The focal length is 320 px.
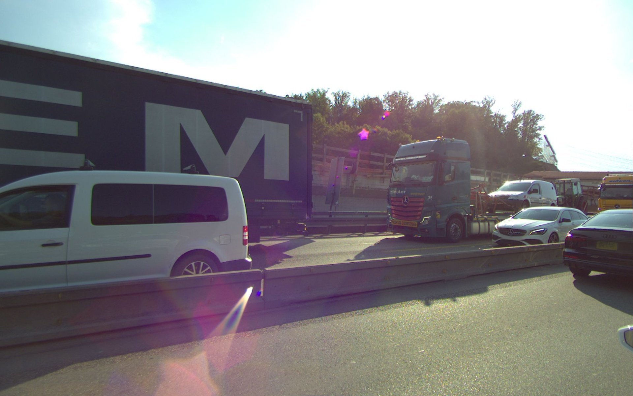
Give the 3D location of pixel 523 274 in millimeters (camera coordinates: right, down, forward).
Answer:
(4240, 1476, 6725)

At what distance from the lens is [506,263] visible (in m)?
7.34

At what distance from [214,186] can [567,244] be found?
6246 mm

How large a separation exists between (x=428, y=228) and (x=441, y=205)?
969 millimetres

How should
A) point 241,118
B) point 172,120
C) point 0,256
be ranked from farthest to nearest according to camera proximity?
point 241,118 → point 172,120 → point 0,256

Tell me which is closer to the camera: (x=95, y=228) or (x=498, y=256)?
(x=95, y=228)

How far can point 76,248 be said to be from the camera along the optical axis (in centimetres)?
398

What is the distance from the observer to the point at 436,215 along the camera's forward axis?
11.7m

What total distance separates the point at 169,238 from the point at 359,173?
54.7 ft

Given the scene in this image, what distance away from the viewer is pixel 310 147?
916 cm

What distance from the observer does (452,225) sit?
1216cm

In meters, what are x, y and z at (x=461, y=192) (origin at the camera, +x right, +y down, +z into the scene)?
(5.42, -0.28, 12.34)

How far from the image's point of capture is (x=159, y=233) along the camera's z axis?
448 centimetres

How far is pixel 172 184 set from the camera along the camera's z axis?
4.71 metres

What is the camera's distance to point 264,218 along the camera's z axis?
5.41m

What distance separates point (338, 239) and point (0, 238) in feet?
29.4

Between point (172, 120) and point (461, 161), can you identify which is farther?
point (461, 161)

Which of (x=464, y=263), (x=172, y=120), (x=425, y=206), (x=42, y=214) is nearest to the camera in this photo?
(x=42, y=214)

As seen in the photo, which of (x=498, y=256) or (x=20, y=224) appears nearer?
(x=20, y=224)

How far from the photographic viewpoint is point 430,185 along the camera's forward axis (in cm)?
1158

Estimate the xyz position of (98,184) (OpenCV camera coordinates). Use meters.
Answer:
(-2.91, -0.20, 4.30)

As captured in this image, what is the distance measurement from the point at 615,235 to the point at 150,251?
715 cm

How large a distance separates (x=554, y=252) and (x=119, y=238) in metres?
7.16
